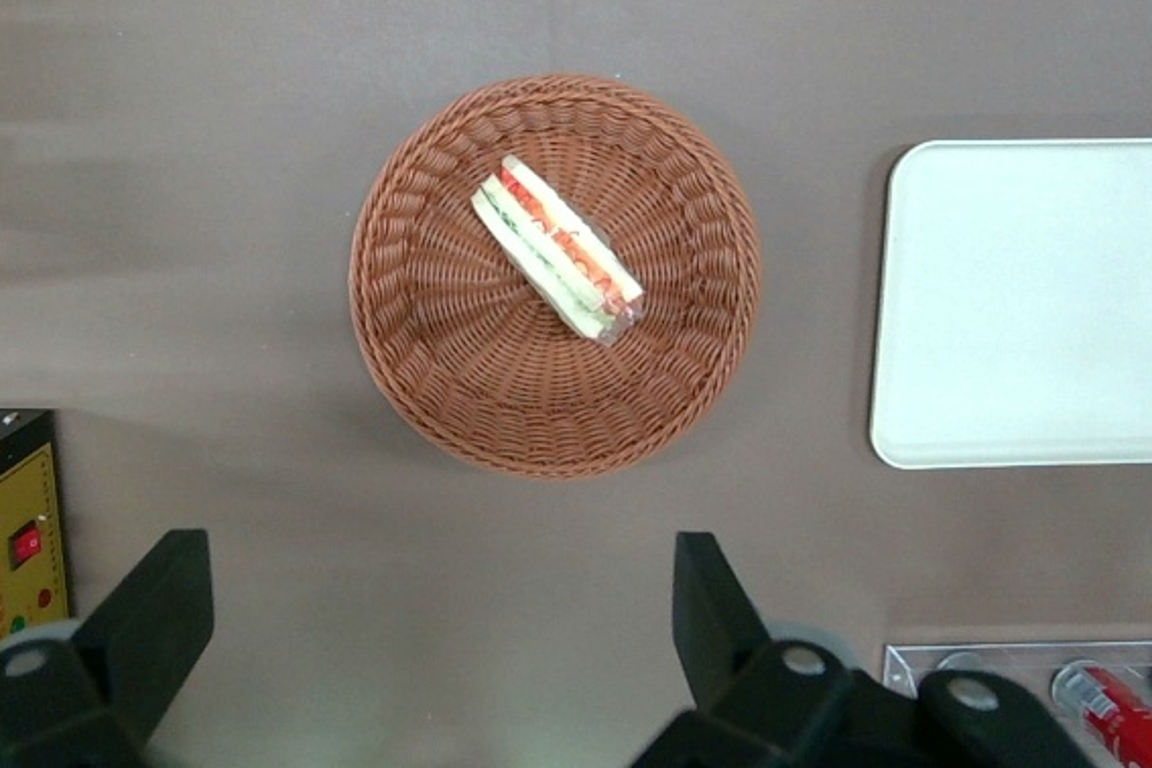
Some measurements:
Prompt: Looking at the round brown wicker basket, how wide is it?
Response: 0.29m

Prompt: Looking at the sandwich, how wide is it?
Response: 0.05m

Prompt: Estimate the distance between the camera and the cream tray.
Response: 0.63m

